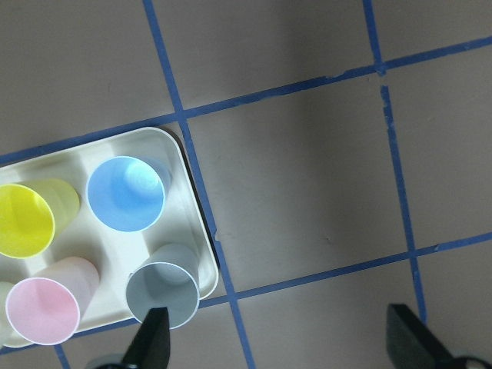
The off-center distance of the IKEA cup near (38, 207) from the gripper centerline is 9.9 inches to the left.
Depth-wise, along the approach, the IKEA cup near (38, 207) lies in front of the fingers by 9.5 inches.
